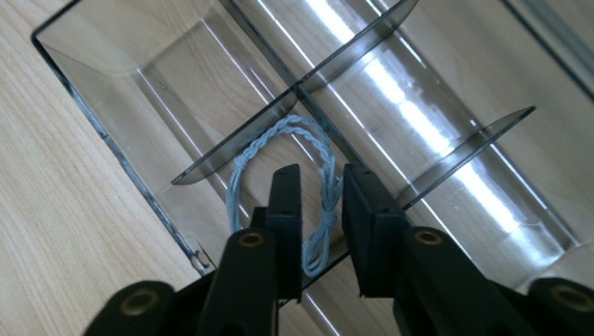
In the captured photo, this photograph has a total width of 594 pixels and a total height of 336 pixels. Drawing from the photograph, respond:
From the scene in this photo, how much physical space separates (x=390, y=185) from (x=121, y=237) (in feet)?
0.41

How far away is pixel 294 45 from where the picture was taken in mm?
137

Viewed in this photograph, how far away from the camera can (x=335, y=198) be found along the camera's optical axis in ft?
0.37

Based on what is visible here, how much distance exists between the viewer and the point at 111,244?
0.14m

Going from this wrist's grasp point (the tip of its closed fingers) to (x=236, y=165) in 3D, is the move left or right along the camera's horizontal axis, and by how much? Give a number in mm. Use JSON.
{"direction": "left", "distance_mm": 35}

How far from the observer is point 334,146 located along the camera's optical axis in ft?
0.44

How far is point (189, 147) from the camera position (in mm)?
139

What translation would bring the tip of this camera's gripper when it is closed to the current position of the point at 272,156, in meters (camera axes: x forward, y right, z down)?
(0.024, -0.020, -0.012)

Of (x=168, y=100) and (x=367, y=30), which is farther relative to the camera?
(x=168, y=100)

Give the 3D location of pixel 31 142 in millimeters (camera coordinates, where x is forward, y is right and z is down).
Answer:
(144, -126, -12)

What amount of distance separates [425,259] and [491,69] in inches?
4.35

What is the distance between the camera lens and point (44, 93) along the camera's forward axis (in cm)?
14.5

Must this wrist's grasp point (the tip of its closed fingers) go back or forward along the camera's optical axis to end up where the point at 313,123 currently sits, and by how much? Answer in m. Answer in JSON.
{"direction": "forward", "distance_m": 0.020}

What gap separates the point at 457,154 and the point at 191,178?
0.362 ft

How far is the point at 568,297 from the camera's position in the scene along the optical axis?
2.08 inches

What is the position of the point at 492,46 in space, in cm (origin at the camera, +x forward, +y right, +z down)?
(13.1, 8.5, -5.3)

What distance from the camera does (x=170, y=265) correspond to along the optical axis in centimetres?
13.7

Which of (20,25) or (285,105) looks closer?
(285,105)

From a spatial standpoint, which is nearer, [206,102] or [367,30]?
[367,30]

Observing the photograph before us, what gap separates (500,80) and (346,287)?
0.11 m

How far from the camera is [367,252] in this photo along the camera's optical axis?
0.07 metres

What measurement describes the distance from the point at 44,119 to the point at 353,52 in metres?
0.15

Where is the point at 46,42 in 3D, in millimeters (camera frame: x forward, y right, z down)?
(100, -83, -41)

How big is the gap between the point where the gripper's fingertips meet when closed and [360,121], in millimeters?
40

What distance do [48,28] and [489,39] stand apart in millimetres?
168
